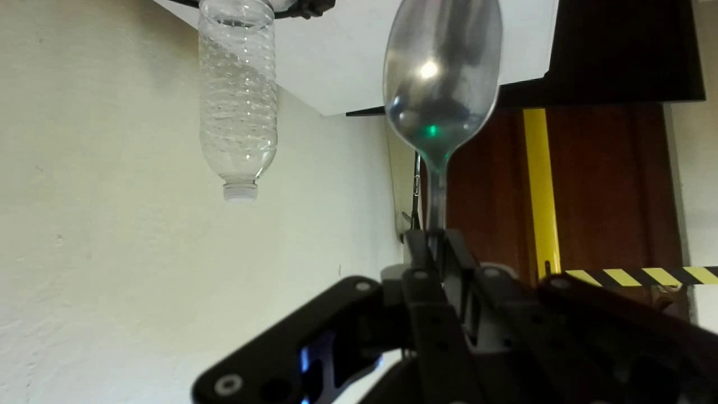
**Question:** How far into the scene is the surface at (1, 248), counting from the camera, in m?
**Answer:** Its depth is about 0.319 m.

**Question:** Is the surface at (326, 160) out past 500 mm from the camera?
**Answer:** Yep

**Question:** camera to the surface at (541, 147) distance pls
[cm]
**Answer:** Approximately 125.2 cm.

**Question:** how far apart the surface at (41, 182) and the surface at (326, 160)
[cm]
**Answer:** The distance is about 58.1 cm.

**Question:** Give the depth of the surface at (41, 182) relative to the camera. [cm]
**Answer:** The depth is 35.1 cm.

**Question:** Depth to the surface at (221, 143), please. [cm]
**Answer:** Maybe 32.7 cm.

